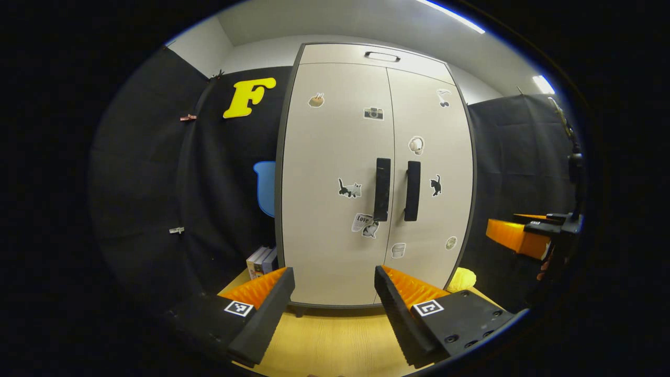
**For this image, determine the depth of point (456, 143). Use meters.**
That's 0.34 meters.

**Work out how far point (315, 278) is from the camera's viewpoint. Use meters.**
About 0.38 meters.

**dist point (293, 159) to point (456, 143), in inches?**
17 inches or so.

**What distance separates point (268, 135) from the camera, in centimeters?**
It's 73 centimeters away.

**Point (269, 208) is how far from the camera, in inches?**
29 inches or so.

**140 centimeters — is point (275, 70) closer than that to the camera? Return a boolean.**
true

